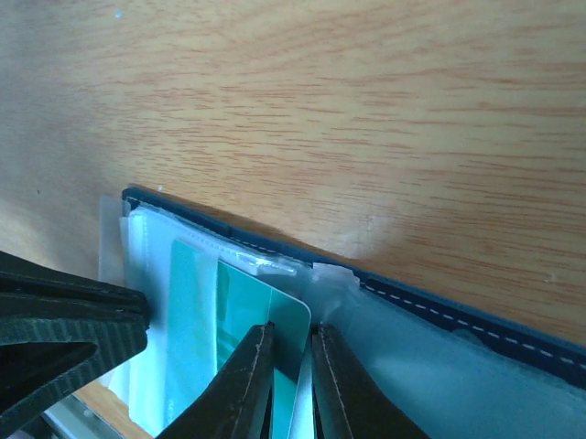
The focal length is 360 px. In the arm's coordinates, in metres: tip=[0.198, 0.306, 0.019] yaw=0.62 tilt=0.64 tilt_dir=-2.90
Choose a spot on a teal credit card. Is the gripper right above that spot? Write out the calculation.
Teal credit card: pixel (216, 301)
Where the gripper would land: (292, 344)
Gap right in the image ≈ -0.028 m
Gap up in the image ≈ 0.005 m
Image right, in the arm's axes = (cos(yaw), sin(yaw)) = (cos(0.62), sin(0.62)) = (0.814, 0.581)
Image up, in the arm's axes = (-sin(yaw), cos(yaw)) = (-0.581, 0.814)
Move = gap right × image right + gap up × image up = -0.028 × (0.814, 0.581) + 0.005 × (-0.581, 0.814) = (-0.026, -0.012) m
New position = tip + move = (0.198, 0.306) + (-0.026, -0.012) = (0.172, 0.294) m
Length of the move = √((-0.026)² + (-0.012)²) = 0.029 m
Lined up (within 0.02 m)? 0.029 ≥ 0.02, so no
